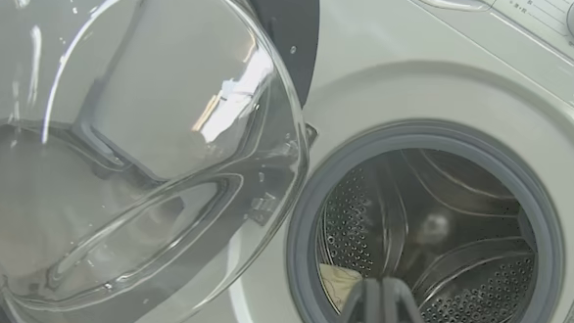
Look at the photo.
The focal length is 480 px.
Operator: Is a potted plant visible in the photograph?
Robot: No, there is no potted plant visible in the photograph.
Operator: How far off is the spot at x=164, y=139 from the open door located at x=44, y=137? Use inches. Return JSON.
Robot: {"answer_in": 2.8}
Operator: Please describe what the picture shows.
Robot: The picture shows a white front-loading washing machine with its transparent round door open, a pale cream item inside the metal drum, and grey gripper fingers at the bottom edge.
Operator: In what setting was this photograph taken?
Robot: In front of a washing machine
